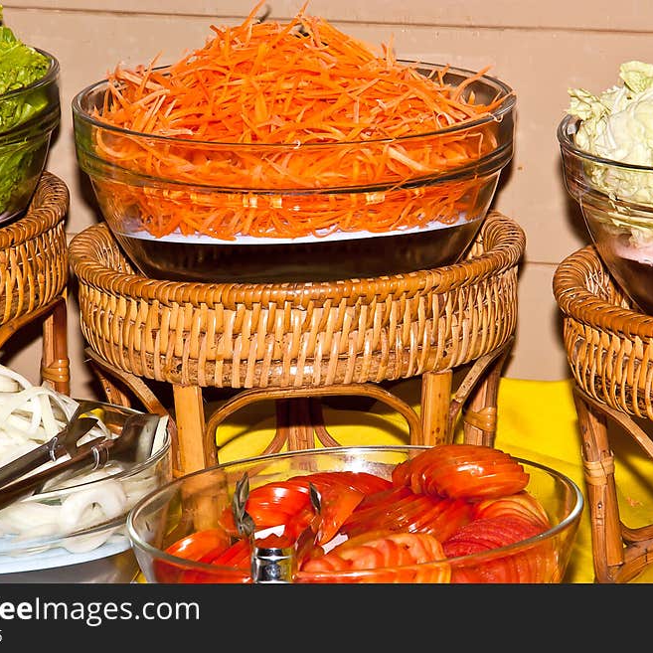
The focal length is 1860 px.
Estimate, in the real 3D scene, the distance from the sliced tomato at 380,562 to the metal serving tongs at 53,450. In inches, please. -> About 9.3 inches, straight-line.
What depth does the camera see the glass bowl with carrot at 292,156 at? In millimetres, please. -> Roughly 1266 millimetres from the viewpoint.
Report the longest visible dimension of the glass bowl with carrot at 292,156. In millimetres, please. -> I'd say 304 millimetres.
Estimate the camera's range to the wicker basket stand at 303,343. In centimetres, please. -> It's 128.8 centimetres away.
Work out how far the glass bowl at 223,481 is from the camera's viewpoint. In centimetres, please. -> 117.1 centimetres.
